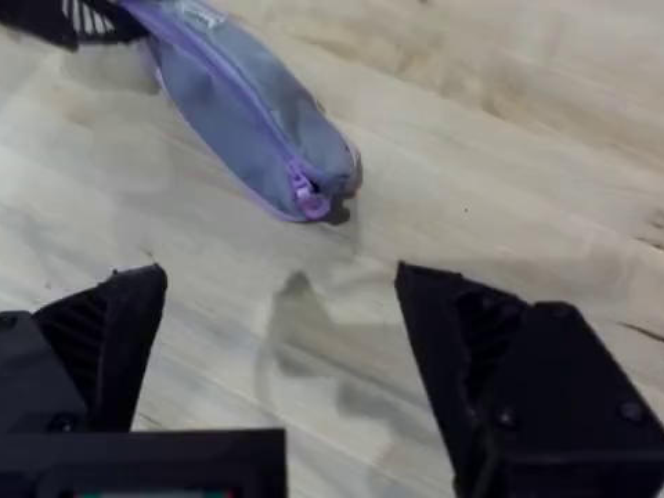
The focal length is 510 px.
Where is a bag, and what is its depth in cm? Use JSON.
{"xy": [242, 101], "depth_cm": 31.9}
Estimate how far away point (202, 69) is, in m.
0.33
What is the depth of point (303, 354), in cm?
39.9
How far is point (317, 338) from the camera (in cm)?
39.8
